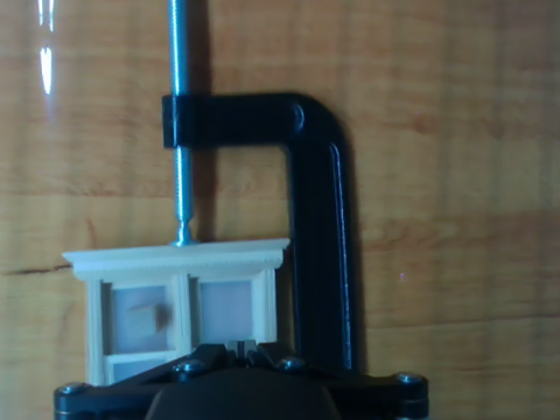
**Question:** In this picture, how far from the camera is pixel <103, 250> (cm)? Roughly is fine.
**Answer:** 37 cm

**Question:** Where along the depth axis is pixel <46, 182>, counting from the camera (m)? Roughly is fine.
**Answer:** 0.39 m

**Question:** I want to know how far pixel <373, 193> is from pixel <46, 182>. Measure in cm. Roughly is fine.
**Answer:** 25 cm

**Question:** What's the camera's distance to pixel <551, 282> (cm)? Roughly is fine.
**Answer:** 42 cm

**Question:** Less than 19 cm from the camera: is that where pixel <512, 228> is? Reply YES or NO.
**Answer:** NO

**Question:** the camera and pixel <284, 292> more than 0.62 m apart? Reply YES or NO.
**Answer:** NO

